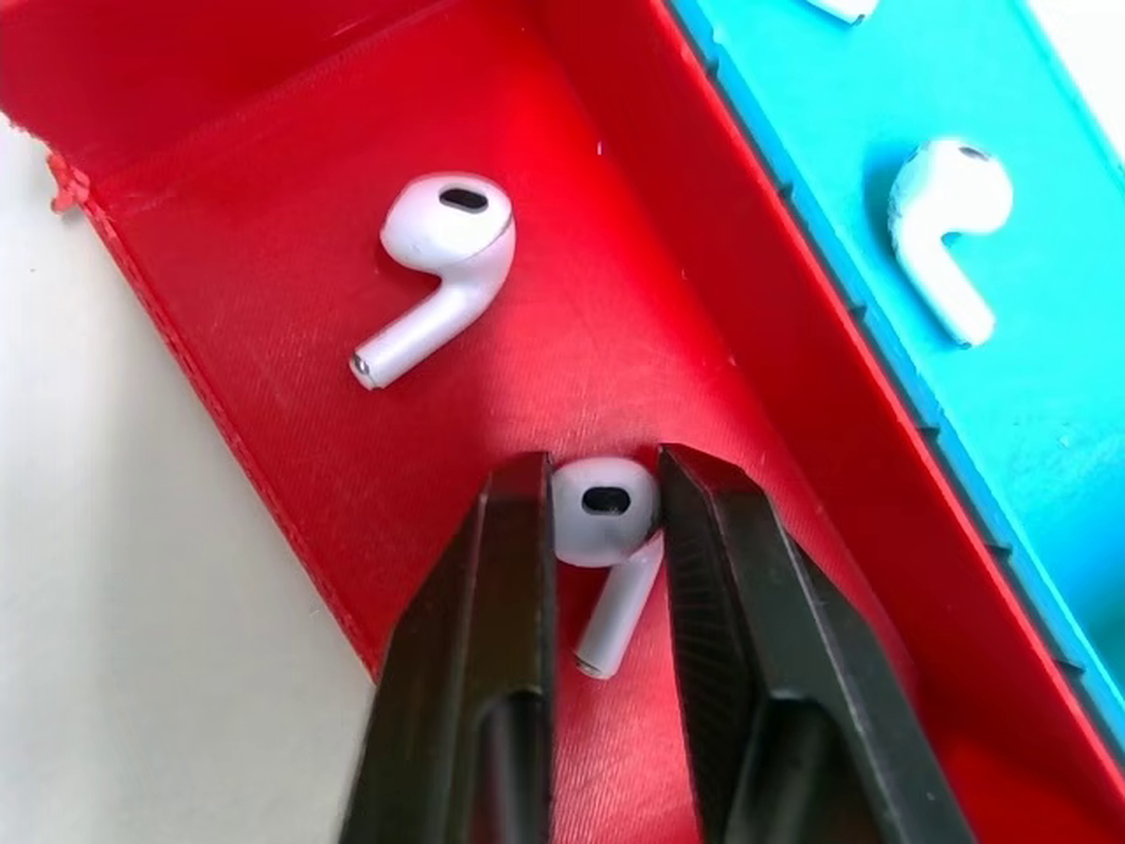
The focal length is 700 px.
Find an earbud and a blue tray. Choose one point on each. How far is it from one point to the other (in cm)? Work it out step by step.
Earbud: pixel (951, 189), depth ≈ 11.9 cm
Blue tray: pixel (1022, 412), depth ≈ 12.5 cm
Gap in the image plane ≈ 4.2 cm
Depth gap = 12.5 − 11.9 = 0.6 cm
Distance = √(gap in the image plane² + depth gap²) = √(4.2² + 0.6²) = 4.2 cm
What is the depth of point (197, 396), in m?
0.106
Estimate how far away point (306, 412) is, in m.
0.107
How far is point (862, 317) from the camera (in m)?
0.089
